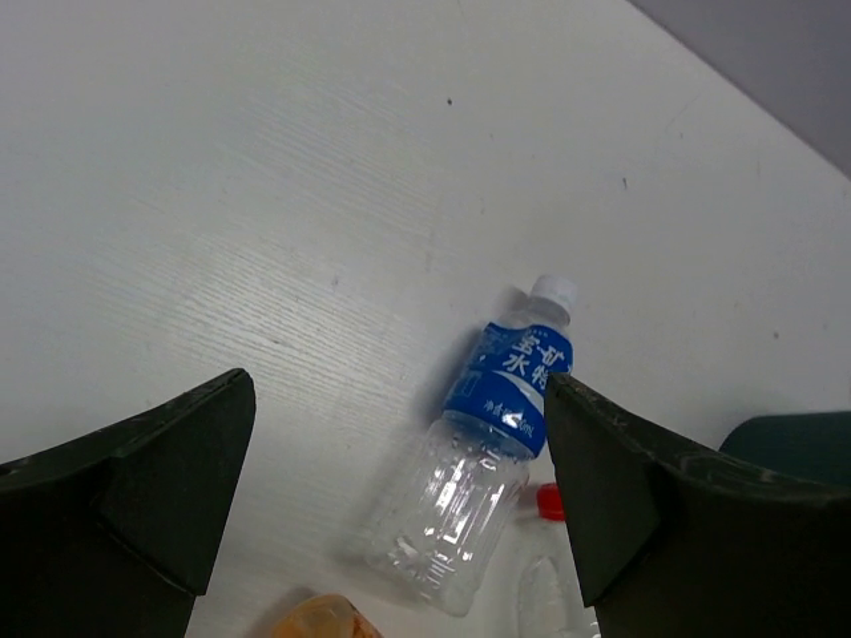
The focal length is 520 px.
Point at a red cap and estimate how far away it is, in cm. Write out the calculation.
Location: (548, 512)
Opposite edges: (546, 483), (553, 520)
Size in pixels = √((553 − 546)² + (520 − 483)²) = 38 px
Real size ≈ 2.1 cm
Depth = focal length × real size / size in pixels = 520 × 2.1 / 38 = 28.7 cm
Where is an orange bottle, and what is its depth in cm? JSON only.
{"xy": [323, 617], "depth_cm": 25.1}
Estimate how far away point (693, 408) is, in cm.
41.4
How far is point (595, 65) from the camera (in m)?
0.43
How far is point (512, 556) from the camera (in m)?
0.34
